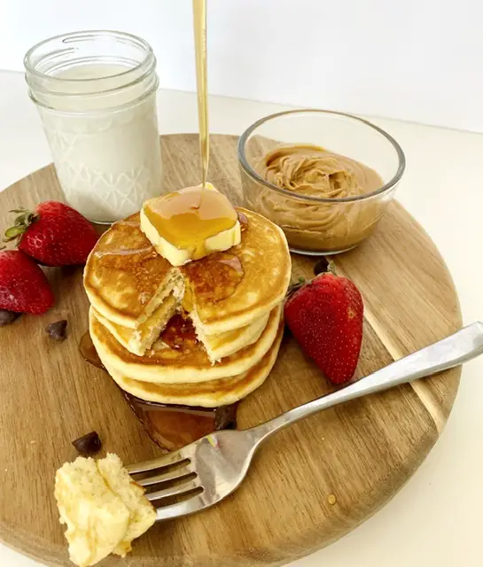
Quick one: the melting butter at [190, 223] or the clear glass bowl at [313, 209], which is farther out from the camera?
the clear glass bowl
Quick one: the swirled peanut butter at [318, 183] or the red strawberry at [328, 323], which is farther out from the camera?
the swirled peanut butter
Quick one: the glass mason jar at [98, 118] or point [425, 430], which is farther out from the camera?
the glass mason jar at [98, 118]
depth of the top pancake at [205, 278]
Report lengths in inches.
14.5 in
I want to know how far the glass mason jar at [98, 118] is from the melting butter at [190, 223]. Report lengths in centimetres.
9.0 cm
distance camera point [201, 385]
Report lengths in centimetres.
37.7 cm
